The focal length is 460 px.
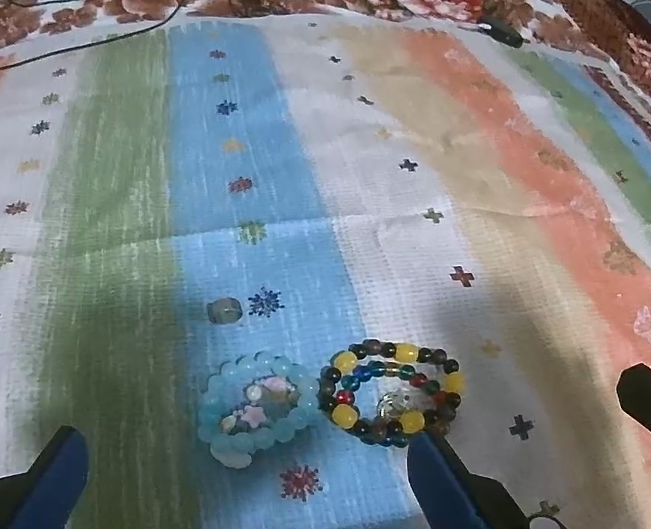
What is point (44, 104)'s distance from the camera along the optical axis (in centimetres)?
40.7

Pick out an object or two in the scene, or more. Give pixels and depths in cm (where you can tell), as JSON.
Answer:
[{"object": "single bead", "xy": [225, 311], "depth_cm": 28.3}, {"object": "pale blue bracelet", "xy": [255, 414]}, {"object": "striped bedspread", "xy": [502, 178], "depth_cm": 41.5}, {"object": "mat", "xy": [105, 238], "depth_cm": 30.6}, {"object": "multicolour bead bracelet", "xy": [393, 392]}]

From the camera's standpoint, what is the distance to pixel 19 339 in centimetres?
24.0

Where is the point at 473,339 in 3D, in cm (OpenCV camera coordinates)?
(10.0, 4.8, 29.6)

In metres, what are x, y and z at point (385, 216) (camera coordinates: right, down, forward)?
(0.047, -0.038, 0.355)

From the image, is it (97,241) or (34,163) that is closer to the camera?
(97,241)

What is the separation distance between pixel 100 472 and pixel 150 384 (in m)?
0.060

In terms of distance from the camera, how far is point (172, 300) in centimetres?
28.3

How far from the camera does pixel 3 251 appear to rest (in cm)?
28.1

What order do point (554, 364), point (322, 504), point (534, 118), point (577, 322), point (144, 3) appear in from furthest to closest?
1. point (144, 3)
2. point (534, 118)
3. point (577, 322)
4. point (554, 364)
5. point (322, 504)

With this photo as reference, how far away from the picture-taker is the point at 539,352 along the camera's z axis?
0.297 m

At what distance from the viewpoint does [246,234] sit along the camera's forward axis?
32.5 cm

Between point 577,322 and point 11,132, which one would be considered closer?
point 577,322

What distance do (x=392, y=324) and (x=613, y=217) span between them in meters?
0.310

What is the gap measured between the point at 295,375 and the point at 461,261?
156 millimetres

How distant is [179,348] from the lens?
262mm

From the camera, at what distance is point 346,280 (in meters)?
0.311

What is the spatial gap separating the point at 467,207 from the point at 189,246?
22.7cm
